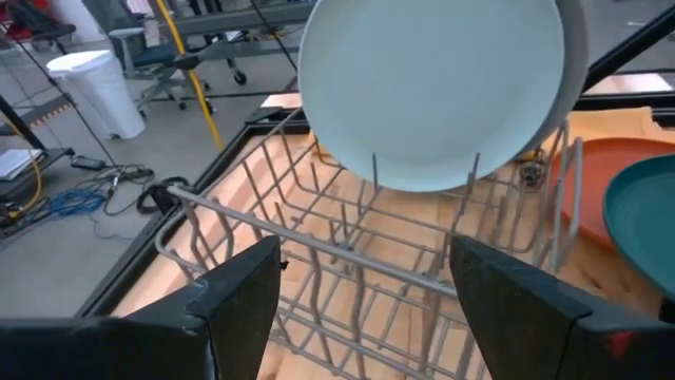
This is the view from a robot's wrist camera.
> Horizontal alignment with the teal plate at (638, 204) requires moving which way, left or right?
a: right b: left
a
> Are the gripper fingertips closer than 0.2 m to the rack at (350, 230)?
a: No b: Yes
a
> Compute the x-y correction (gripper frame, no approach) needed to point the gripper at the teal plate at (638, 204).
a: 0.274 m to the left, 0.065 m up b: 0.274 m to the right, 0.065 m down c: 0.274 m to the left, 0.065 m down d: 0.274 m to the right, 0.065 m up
b
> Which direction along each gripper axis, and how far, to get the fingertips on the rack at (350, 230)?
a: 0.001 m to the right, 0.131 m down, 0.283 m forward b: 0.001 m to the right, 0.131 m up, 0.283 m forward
a
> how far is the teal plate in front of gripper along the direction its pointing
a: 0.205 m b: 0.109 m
a
